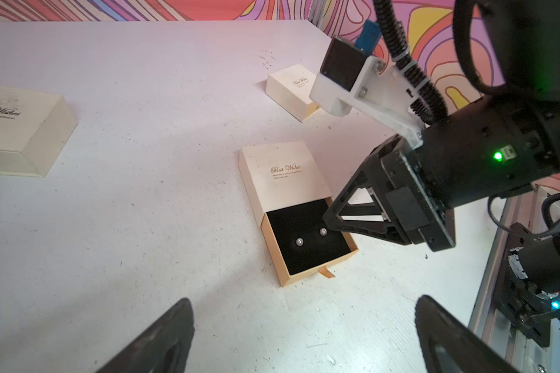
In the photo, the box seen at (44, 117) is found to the left of the gripper.
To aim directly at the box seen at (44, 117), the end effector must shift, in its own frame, up.
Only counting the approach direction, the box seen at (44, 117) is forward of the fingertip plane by 15.6 centimetres.
